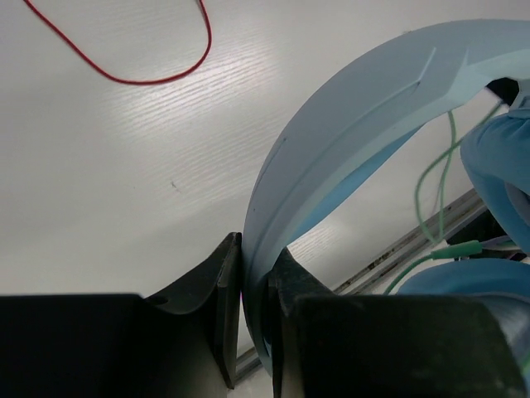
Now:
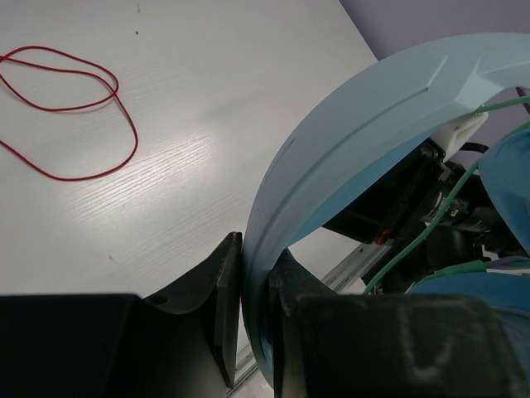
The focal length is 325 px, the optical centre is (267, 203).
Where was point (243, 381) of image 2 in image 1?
hidden
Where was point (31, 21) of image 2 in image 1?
out of view
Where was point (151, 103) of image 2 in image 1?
out of view
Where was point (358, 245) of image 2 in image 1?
[450, 202]
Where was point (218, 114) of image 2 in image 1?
[311, 14]
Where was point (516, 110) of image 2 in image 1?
out of view
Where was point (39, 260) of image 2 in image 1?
[95, 178]
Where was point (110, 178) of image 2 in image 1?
[176, 86]
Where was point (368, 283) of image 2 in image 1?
[452, 247]
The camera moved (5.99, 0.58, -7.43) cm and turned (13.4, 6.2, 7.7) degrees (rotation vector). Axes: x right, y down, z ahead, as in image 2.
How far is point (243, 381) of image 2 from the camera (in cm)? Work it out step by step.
In image 1: hidden, so can't triangulate
Depth by eye: about 41.2 cm
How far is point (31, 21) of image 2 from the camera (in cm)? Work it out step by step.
In image 1: out of view, so can't triangulate
Depth by eye: about 42.2 cm
